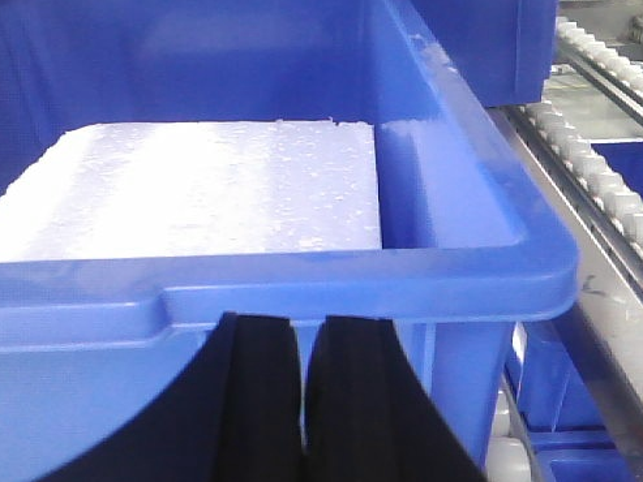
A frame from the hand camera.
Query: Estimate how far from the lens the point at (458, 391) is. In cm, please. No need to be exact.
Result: 21
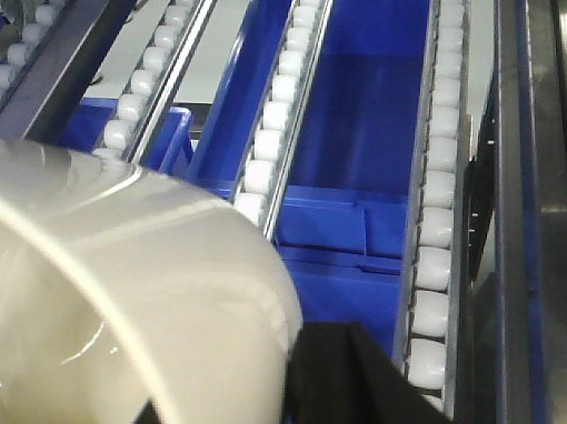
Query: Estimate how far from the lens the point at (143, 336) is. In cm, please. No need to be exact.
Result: 7
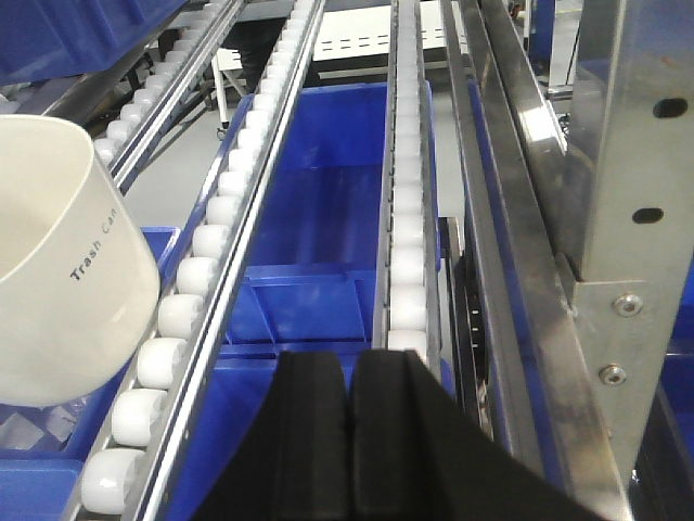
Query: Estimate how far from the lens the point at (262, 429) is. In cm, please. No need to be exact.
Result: 9
